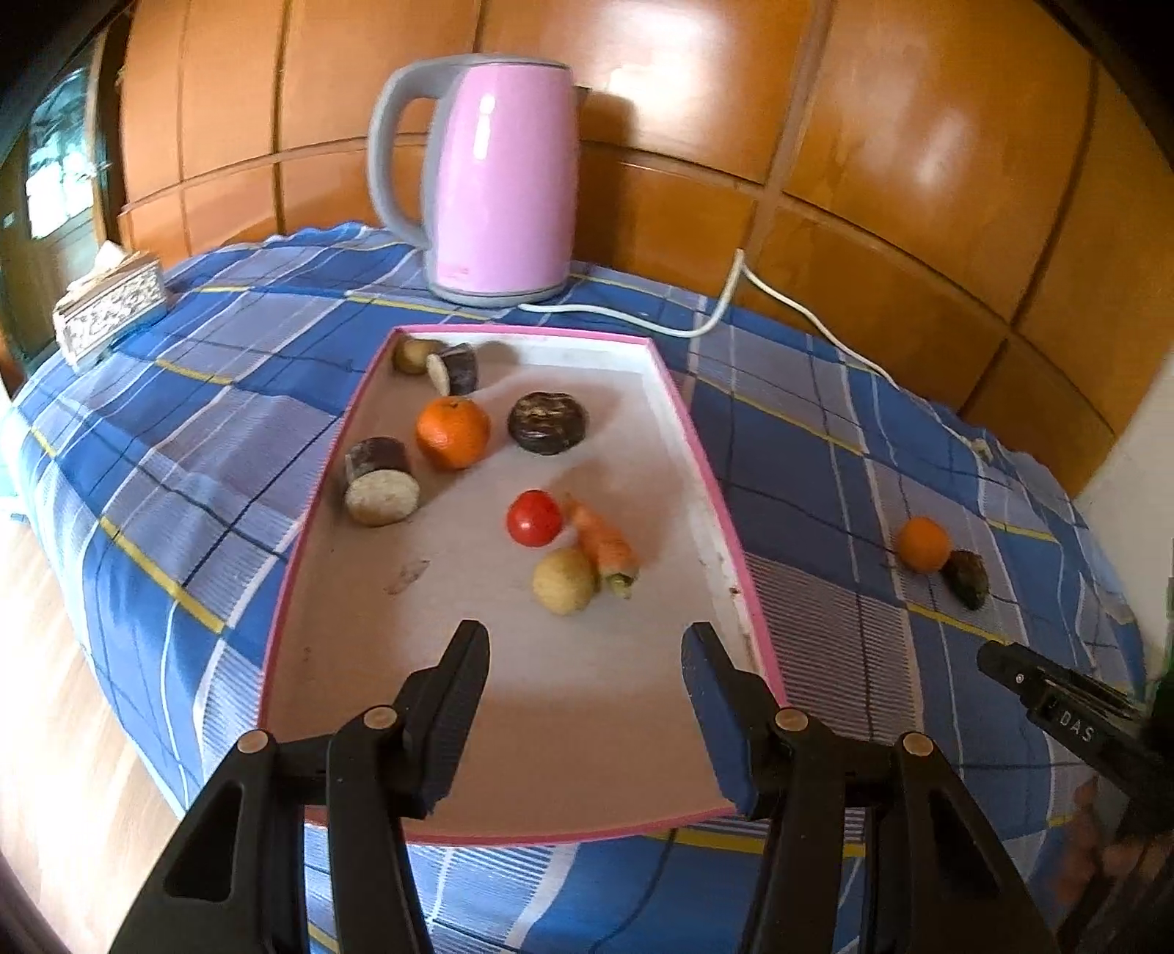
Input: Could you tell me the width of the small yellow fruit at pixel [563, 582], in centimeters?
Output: Just about 2.6 centimeters.
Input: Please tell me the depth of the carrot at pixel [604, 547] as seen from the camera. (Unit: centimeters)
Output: The carrot at pixel [604, 547] sits about 19.0 centimeters away.
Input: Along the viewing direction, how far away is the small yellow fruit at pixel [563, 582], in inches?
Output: 6.9 inches.
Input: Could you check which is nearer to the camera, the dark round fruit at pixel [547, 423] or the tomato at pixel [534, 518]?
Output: The tomato is closest.
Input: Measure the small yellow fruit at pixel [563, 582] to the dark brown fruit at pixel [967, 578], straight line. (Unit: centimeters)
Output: About 29.0 centimeters, straight-line.
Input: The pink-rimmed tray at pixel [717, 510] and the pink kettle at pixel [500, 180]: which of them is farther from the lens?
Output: The pink kettle is more distant.
